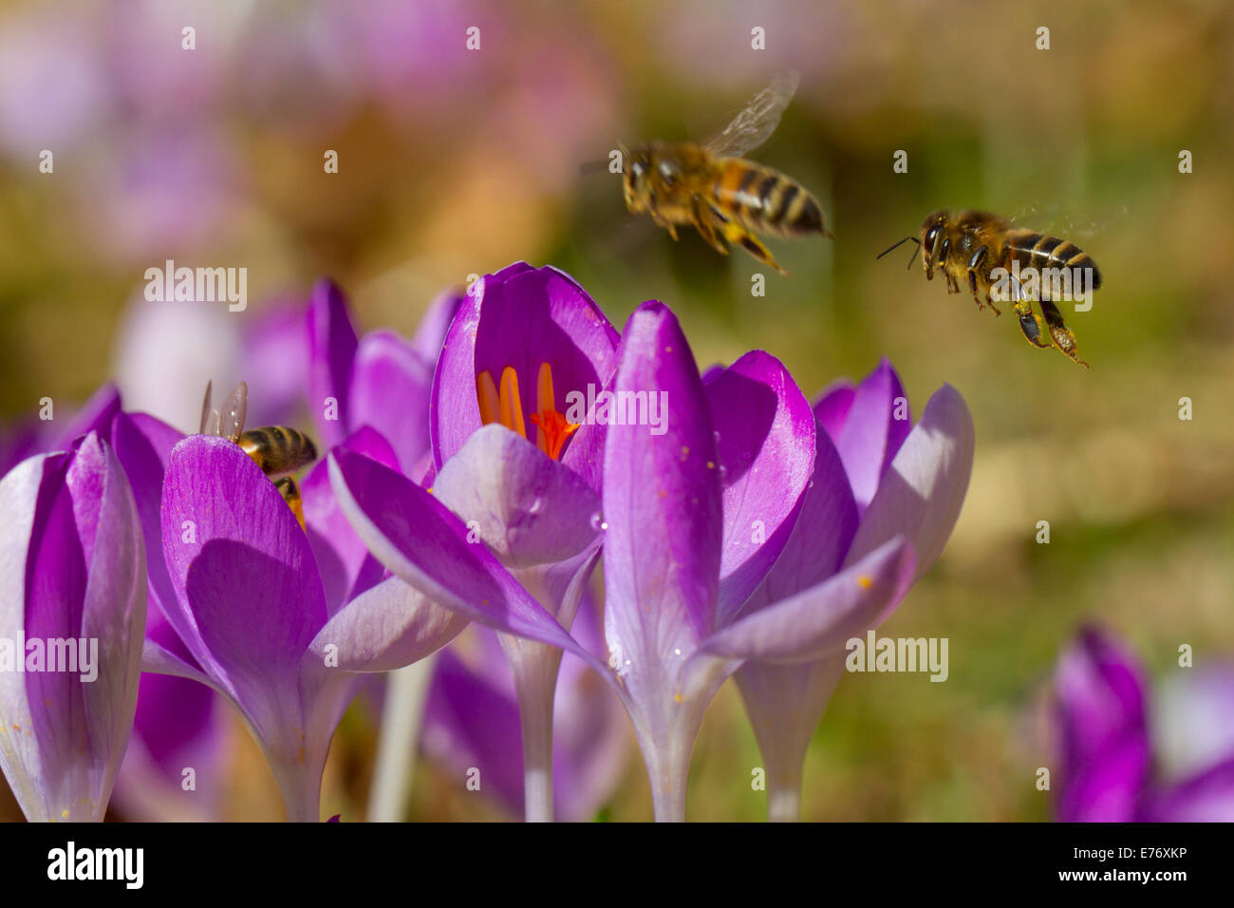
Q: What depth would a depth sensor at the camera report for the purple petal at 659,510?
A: 0.111 m
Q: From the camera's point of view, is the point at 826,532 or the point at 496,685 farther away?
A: The point at 496,685
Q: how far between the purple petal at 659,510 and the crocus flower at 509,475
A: 0.010 m
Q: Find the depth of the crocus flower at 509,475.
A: 0.109 m
